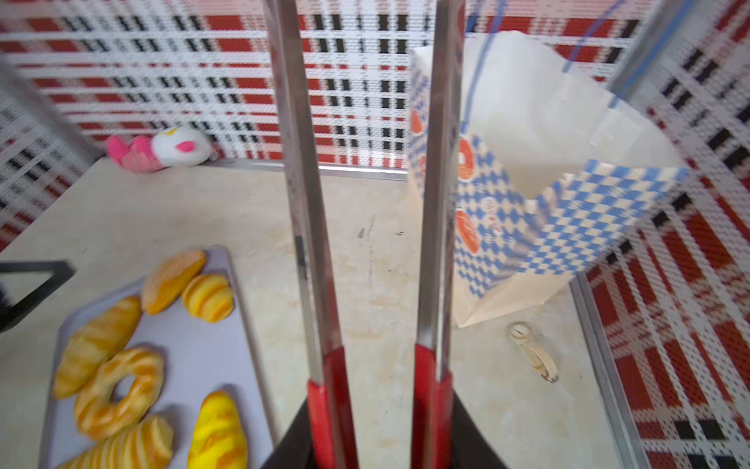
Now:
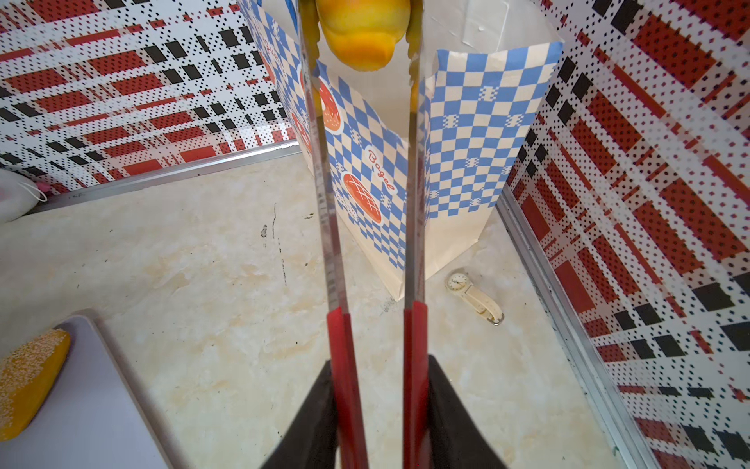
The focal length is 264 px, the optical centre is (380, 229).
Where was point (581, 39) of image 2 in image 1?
[689, 163]
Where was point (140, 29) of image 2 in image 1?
[329, 67]
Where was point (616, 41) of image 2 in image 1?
[723, 175]
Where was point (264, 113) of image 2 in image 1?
[384, 142]
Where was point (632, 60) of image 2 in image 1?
[735, 195]
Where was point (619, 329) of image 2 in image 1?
[676, 437]
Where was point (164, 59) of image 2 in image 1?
[334, 89]
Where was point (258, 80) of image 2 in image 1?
[390, 118]
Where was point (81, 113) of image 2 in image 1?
[263, 108]
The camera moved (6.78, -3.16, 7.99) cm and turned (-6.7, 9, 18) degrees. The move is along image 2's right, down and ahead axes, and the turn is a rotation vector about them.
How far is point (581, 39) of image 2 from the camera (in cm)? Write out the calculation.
In image 1: (689, 163)
Lens distortion: small, but non-square pixels can throw off triangulation
Estimated depth ≈ 28.9 cm
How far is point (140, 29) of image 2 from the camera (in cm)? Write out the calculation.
In image 1: (329, 67)
Lens distortion: small, but non-square pixels can throw off triangulation
Estimated depth ≈ 35.8 cm
